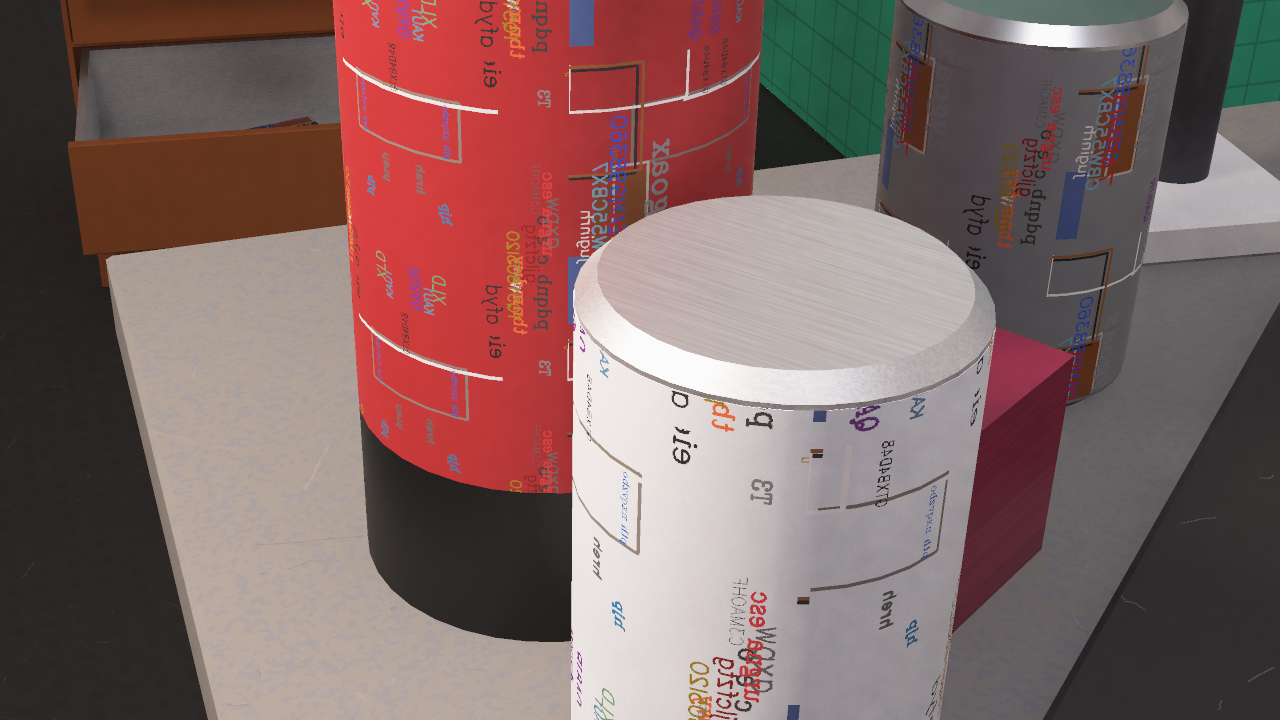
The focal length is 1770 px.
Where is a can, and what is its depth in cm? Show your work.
Location: (771, 463)
Edges: (573, 457), (976, 460)
Size in the image = √((976 − 573)² + (460 − 457)²) = 403 px
Actual size ≈ 7.1 cm
Distance = focal length × actual size / size in the image = 1770 × 7.1 / 403 = 31.2 cm
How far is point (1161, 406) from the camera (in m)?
0.49
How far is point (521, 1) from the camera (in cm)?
31.9
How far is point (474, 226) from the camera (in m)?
0.34
